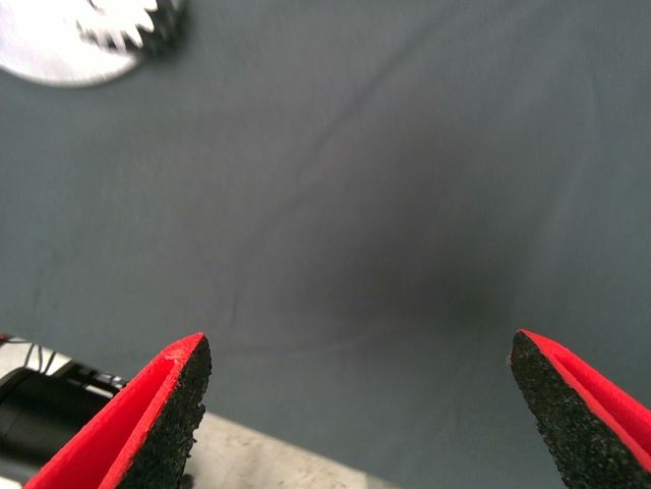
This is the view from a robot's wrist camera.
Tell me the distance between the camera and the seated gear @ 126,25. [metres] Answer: About 0.18 m
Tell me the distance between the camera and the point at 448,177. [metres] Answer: About 0.21 m
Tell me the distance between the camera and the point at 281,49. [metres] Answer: About 0.19 m
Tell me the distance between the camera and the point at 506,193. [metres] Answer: About 0.21 m
